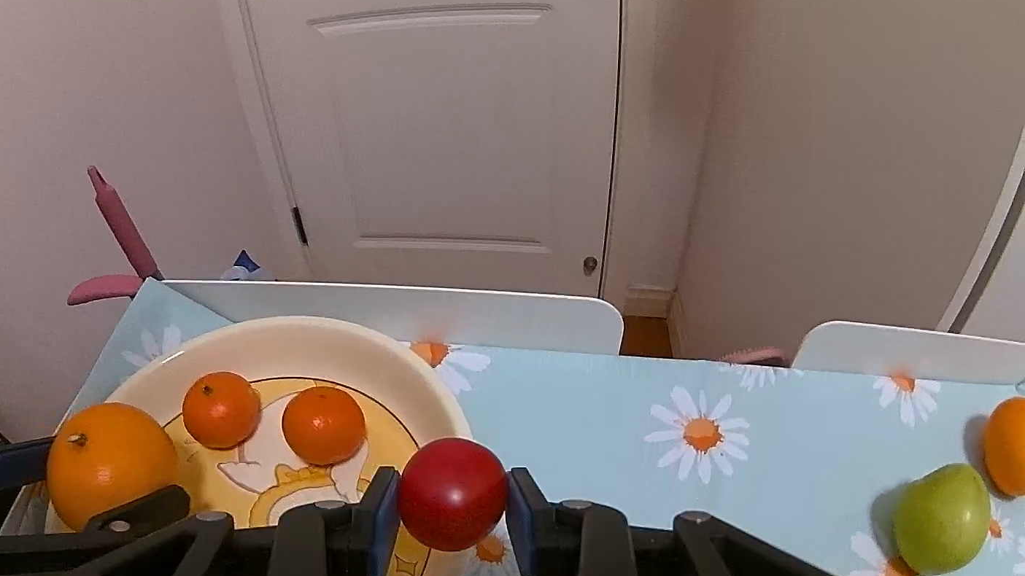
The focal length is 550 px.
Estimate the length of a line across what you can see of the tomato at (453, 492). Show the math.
True size: about 2.9 cm
Endpoints: (453, 438), (453, 550)
Size in the image = 550 - 438 = 112 px
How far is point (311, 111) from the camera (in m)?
1.101
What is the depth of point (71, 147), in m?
0.649
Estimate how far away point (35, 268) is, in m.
0.617
